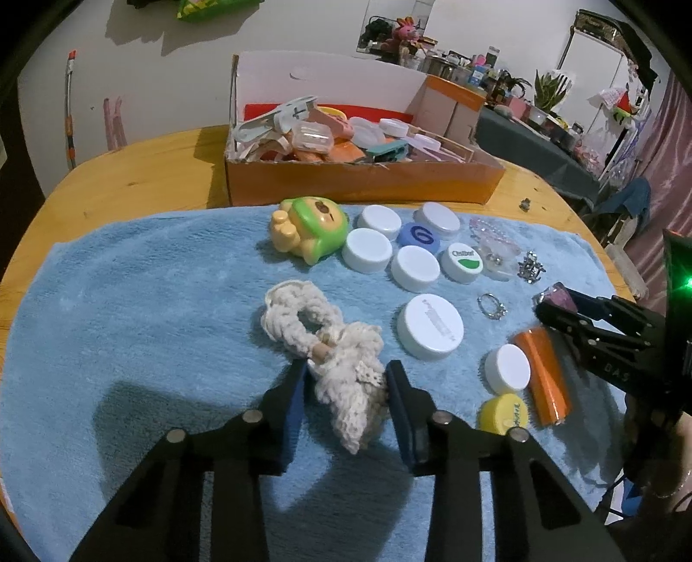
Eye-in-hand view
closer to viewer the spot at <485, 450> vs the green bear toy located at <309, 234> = The spot at <485, 450>
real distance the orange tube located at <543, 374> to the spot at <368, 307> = 0.124 metres
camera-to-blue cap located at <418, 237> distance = 0.183 metres
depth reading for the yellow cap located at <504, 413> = 0.116 metres
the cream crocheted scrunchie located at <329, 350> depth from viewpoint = 0.114 metres
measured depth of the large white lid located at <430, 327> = 0.139 metres
